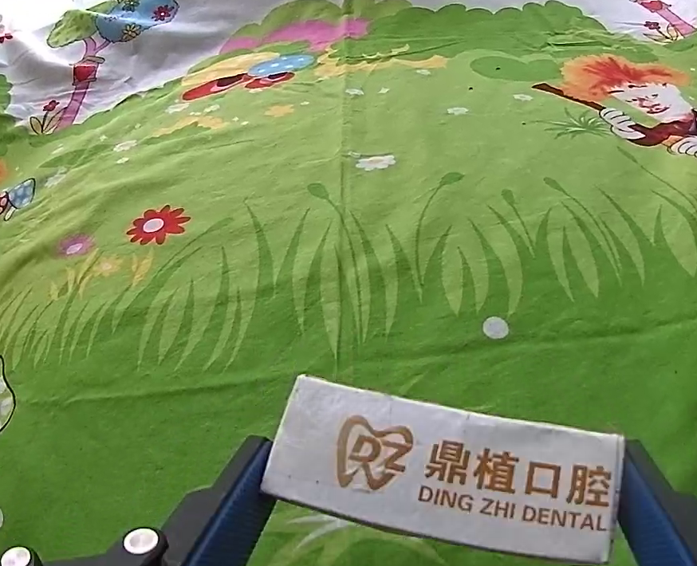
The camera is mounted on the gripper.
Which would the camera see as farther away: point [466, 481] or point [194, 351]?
My answer is point [194, 351].
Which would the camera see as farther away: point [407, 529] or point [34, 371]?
My answer is point [34, 371].
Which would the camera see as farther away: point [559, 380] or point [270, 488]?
My answer is point [559, 380].
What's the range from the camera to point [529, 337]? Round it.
It's roughly 18 centimetres from the lens.
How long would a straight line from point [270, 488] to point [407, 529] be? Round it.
About 3 centimetres apart.
